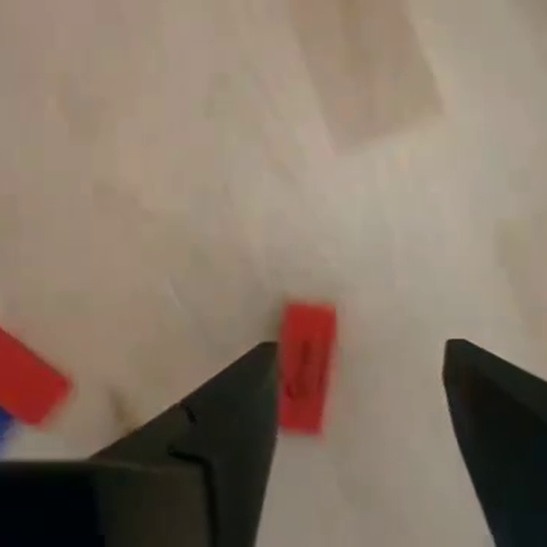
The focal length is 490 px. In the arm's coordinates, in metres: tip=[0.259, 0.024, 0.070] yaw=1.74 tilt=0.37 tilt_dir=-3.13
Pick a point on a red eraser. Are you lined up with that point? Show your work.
Red eraser: pixel (9, 374)
Going straight down, the gripper lands at: (327, 324)
Error right in the picture ≈ -0.119 m
Error up in the picture ≈ -0.018 m
Picture right, in the arm's axes = (cos(yaw), sin(yaw)) = (cos(1.74), sin(1.74)) = (-0.168, 0.986)
Picture up, in the arm's axes = (-sin(yaw), cos(yaw)) = (-0.986, -0.168)
Move = error right * picture right + error up * picture up = -0.119 * (-0.168, 0.986) + (-0.018) * (-0.986, -0.168) = (0.038, -0.114) m
Target = tip + move = (0.259, 0.024) + (0.038, -0.114) = (0.297, -0.090) m
Distance to move = sqrt(0.038^2 + (-0.114)^2) = 0.120 m
Lined up (within 0.02 m)? 0.120 >= 0.02, so no
